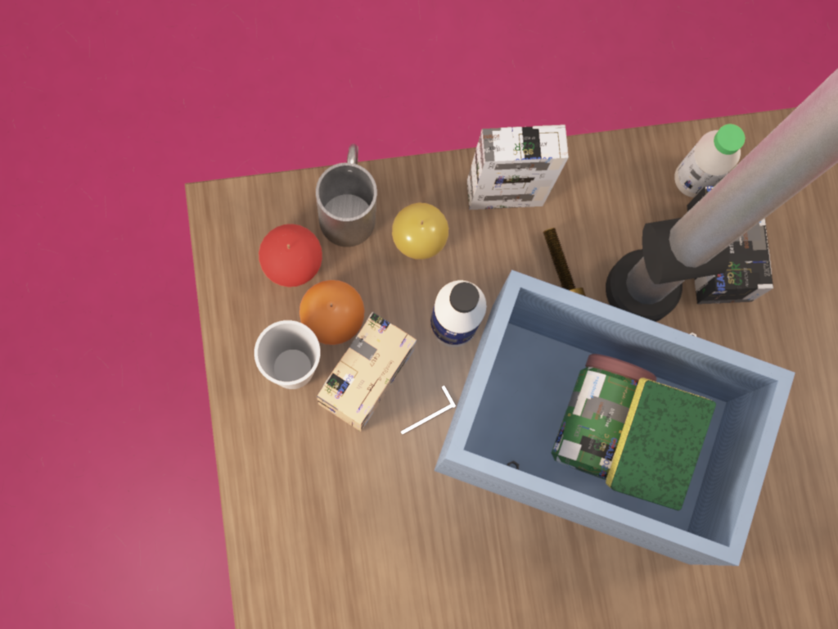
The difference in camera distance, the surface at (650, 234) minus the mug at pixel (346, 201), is -0.19 metres.
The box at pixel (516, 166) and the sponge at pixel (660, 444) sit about 0.32 metres from each other.
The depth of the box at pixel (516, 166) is 1.21 metres.
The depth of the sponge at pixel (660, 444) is 1.15 metres.
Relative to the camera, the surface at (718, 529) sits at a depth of 1.17 metres.
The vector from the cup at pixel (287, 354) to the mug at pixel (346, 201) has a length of 0.19 metres.
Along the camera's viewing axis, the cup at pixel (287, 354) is 1.30 metres out.
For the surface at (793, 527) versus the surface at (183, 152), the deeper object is the surface at (183, 152).
